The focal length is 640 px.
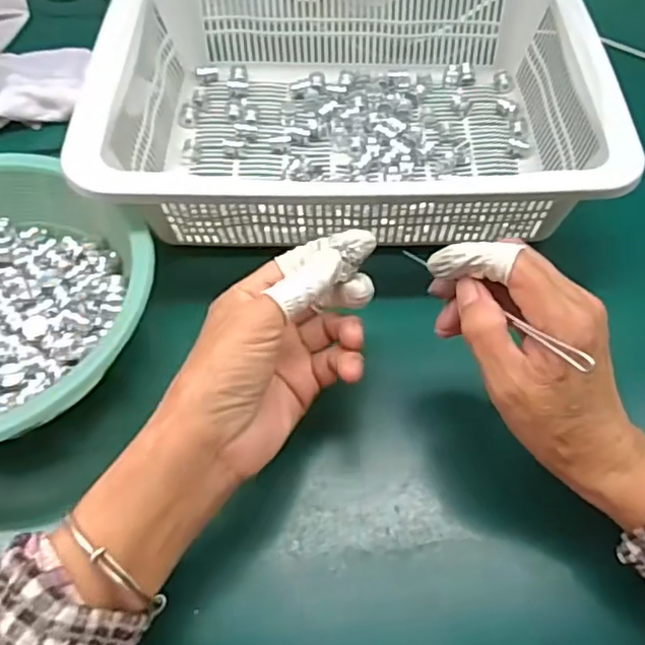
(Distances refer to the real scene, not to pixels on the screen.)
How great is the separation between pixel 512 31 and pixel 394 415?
1.060ft

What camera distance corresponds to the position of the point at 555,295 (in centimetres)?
26.4

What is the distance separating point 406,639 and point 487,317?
0.16 m

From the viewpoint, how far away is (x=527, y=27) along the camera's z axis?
0.48 m

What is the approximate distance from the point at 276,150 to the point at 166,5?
0.14 meters

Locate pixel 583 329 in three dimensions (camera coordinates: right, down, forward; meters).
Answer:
(0.112, 0.003, 0.260)

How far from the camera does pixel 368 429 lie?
424 mm

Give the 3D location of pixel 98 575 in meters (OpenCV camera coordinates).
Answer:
(-0.085, 0.097, 0.265)

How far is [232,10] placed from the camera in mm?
505

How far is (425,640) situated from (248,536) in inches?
4.49

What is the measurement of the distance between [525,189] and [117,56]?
0.27 m

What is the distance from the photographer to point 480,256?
27.5 centimetres

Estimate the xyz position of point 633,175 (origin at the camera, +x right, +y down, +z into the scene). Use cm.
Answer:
(18.3, -8.6, 35.0)

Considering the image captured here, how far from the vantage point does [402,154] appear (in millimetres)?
459

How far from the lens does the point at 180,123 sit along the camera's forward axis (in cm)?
48.6

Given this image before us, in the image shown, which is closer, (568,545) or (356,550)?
(356,550)

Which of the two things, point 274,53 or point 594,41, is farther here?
point 274,53

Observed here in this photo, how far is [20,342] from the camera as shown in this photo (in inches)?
15.25

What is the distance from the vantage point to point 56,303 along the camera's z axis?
1.325 feet

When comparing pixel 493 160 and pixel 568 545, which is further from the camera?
pixel 493 160

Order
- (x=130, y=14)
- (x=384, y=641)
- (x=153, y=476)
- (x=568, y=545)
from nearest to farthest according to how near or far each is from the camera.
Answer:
(x=153, y=476) → (x=384, y=641) → (x=568, y=545) → (x=130, y=14)

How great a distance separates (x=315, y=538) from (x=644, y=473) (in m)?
0.16

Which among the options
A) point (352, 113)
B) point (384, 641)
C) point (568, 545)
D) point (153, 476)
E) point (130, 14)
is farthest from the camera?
point (352, 113)
